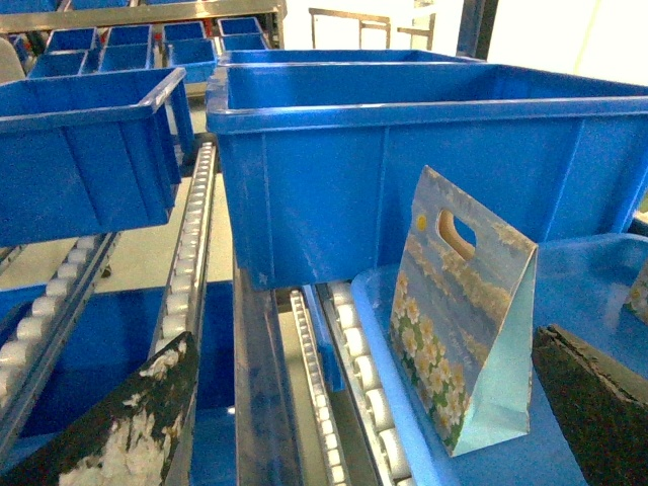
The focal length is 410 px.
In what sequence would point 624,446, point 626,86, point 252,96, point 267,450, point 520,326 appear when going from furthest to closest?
point 252,96, point 626,86, point 267,450, point 520,326, point 624,446

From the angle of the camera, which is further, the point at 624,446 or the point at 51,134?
the point at 51,134

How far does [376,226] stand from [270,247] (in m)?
0.10

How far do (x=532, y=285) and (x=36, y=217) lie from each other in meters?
0.61

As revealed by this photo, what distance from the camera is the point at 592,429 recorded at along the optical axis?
0.08 metres

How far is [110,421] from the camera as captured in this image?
6.9 cm

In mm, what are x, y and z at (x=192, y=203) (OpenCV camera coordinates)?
(-228, -80, 662)

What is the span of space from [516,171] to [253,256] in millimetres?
268

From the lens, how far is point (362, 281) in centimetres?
39.7

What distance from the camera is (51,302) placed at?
1.486 ft

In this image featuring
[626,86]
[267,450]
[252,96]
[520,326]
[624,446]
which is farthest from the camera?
[252,96]

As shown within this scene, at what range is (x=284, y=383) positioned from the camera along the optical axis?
1.023 ft

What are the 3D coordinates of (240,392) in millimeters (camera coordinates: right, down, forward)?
(-70, 106, 305)

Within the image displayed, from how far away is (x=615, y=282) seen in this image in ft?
1.39

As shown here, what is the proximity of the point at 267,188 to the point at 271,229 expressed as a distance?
40 mm

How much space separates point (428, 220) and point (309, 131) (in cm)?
12.3

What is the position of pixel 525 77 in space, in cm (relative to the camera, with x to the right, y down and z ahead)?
(29.7, -27.0, 62.4)

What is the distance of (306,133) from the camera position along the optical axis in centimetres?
32.5

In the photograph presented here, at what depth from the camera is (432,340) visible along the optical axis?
280 millimetres

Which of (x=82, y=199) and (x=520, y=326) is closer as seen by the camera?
(x=520, y=326)

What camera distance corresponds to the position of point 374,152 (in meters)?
0.35

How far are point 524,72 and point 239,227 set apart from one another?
1.739 feet

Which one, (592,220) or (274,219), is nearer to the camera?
(274,219)
